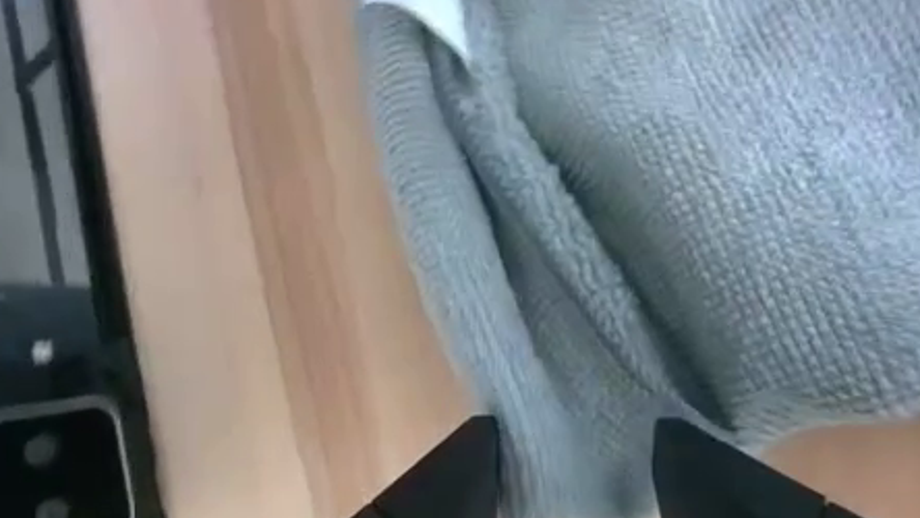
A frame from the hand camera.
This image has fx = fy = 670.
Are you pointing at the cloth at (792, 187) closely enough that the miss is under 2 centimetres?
no
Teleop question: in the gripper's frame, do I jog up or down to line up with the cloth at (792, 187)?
The gripper should go up.
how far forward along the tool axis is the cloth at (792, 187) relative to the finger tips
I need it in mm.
The cloth at (792, 187): 15 millimetres.
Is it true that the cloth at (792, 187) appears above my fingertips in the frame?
Yes.
